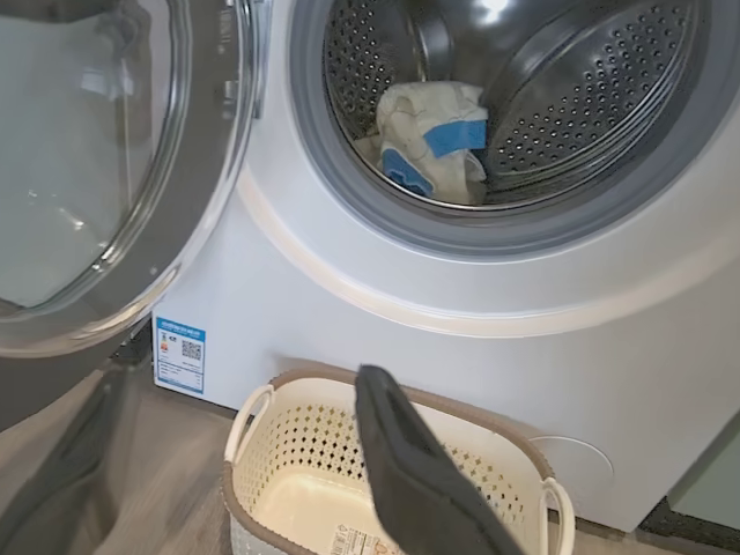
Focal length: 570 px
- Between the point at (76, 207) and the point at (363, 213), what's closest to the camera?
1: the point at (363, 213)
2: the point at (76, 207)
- 2
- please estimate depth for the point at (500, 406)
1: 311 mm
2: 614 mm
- 2
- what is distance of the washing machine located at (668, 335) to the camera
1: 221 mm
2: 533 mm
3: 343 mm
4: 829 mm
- 2
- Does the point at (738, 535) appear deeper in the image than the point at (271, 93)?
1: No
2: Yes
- 2
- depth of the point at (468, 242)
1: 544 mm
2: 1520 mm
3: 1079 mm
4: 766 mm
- 1
